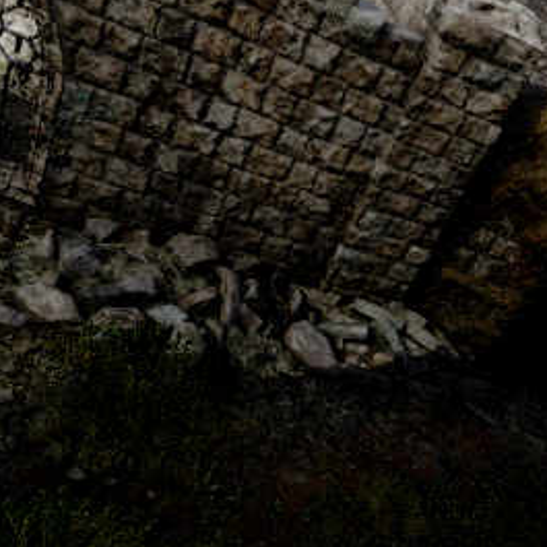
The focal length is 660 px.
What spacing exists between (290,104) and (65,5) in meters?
2.79

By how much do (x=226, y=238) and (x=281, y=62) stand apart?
2.71 metres

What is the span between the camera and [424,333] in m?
10.3

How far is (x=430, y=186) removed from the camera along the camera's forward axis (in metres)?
9.36

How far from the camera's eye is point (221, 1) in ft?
28.1

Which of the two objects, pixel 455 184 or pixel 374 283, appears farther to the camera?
pixel 374 283

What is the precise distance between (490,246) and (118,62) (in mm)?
5823

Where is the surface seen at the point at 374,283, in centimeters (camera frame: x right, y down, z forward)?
(163, 16, 1034)

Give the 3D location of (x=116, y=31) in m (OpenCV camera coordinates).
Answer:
(-1.79, -2.92, 8.83)

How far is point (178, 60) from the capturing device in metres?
8.95

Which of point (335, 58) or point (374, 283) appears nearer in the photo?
point (335, 58)

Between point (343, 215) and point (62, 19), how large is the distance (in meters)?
4.24

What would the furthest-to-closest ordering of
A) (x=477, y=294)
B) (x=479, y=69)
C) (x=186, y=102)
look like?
(x=477, y=294) → (x=186, y=102) → (x=479, y=69)

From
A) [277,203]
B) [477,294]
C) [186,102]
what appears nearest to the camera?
[186,102]

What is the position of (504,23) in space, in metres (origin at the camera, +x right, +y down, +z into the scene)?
(3.15, -3.41, 8.69)

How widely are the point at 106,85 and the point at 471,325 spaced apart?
6522mm

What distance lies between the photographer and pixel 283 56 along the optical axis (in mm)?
8824

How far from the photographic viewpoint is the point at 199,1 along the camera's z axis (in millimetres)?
8571

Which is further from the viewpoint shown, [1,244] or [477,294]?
[477,294]

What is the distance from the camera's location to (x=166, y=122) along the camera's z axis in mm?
9361

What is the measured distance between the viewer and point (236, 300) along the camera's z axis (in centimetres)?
927

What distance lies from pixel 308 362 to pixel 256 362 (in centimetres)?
69

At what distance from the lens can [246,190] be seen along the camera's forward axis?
32.2 ft
